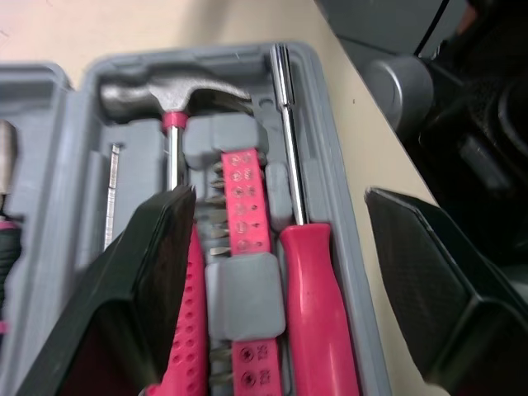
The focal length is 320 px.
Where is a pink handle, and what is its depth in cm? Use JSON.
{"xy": [319, 336], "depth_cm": 10.7}
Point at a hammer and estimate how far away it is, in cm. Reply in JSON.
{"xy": [166, 95], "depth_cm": 15.0}
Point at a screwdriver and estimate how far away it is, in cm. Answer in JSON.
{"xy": [10, 231], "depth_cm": 12.6}
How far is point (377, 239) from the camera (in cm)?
10.1
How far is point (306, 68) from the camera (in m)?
0.156
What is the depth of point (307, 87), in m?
0.153
